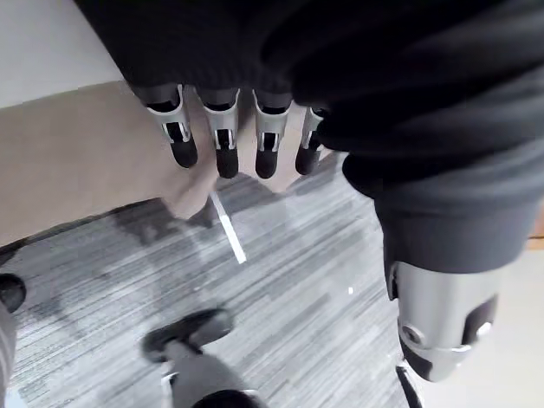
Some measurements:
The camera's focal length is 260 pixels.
How far into the scene is the beige bed skirt at column 72, row 163, counting from the camera? Roughly is fine. 6 inches
Where along the depth axis is the point at column 456, row 235, counting from the camera? Roughly is fine. 3 inches
How far away does the point at column 35, row 168 sit from the point where this was shot? Roughly is fine. 6 inches
